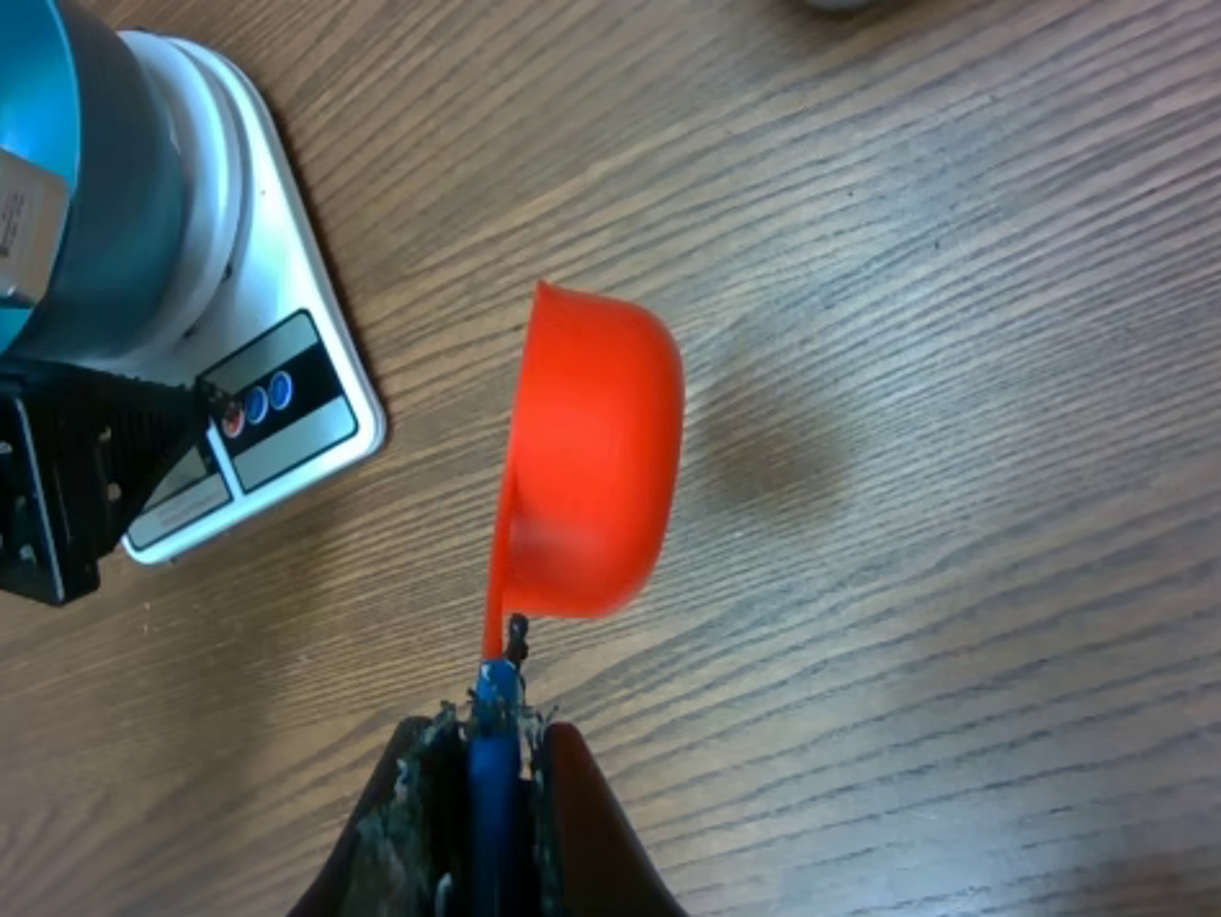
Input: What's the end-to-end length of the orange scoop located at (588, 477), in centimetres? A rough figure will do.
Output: 6 cm
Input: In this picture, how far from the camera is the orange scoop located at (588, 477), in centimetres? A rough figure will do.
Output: 14 cm
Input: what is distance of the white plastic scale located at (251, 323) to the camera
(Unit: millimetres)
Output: 346 mm
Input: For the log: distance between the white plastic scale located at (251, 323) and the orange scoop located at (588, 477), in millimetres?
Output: 250 mm
